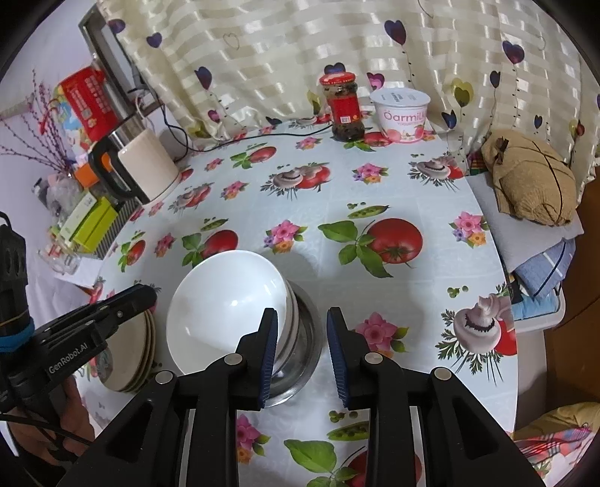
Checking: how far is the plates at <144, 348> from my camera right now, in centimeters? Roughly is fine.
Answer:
23 cm
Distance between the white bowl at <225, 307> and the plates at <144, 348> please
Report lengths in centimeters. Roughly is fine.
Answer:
16 cm
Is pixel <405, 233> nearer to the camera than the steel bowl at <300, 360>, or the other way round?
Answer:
the steel bowl at <300, 360>
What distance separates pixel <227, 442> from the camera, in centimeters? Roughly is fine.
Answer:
4 cm
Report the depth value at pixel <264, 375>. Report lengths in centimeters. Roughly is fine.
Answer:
8 cm
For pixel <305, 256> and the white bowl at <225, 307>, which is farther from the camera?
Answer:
pixel <305, 256>
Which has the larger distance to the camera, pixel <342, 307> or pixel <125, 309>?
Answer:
pixel <342, 307>
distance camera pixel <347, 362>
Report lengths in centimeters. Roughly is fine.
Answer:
8 cm
